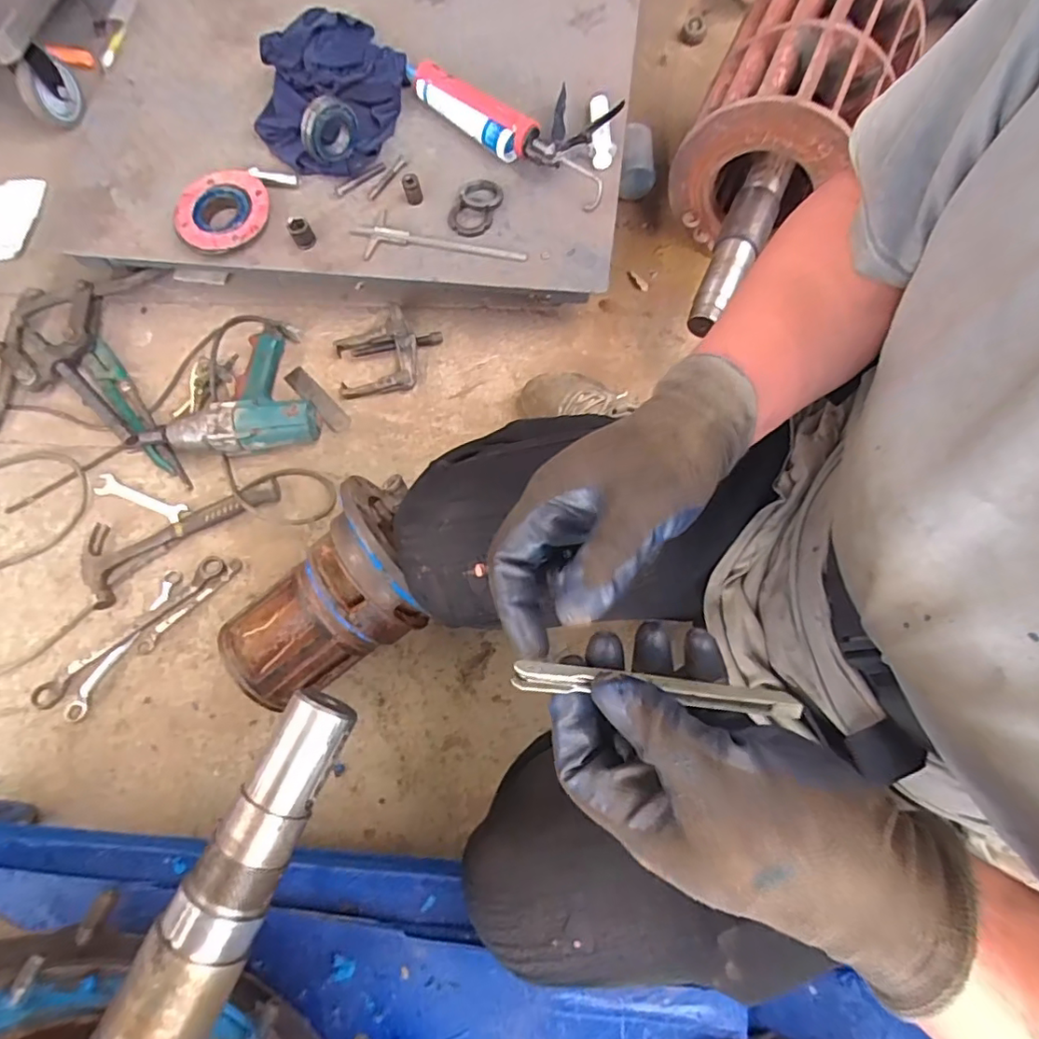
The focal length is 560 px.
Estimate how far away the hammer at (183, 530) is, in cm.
89.6
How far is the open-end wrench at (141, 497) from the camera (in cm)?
92.4
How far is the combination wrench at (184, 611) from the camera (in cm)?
86.9
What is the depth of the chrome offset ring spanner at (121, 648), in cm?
85.2
